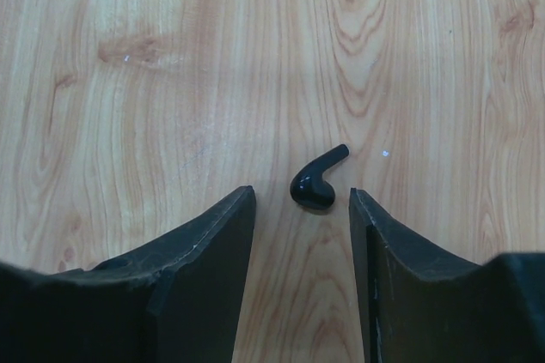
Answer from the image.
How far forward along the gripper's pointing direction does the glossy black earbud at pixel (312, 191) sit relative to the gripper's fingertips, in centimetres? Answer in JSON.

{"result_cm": 0.5}

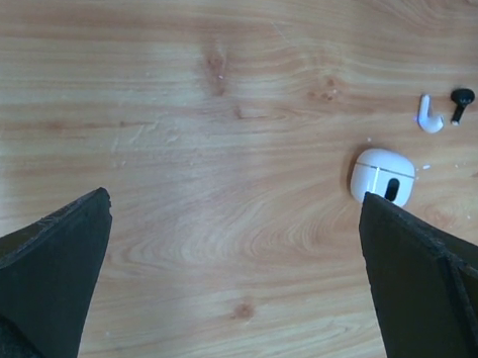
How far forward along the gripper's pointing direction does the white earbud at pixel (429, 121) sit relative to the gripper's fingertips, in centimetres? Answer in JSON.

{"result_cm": 16.7}

